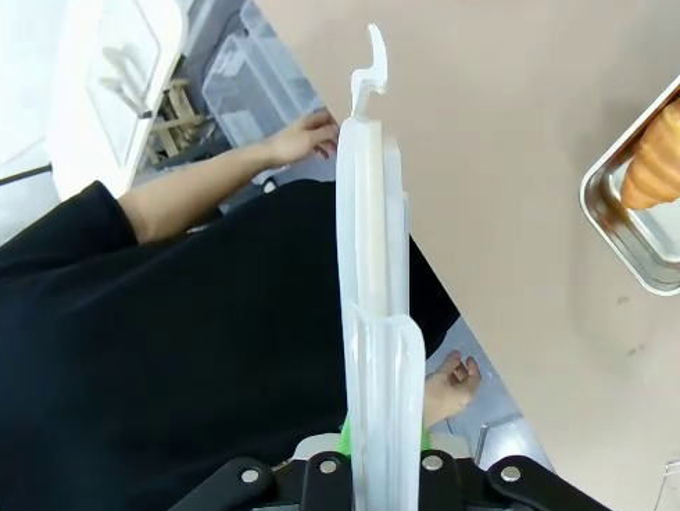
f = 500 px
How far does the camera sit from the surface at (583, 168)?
~0.424 m
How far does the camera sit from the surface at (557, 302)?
~0.488 m
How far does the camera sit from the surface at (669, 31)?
~0.324 m
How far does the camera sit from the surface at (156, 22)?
~0.840 m
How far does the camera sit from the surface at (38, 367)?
~0.447 m
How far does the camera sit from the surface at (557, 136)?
~0.432 m
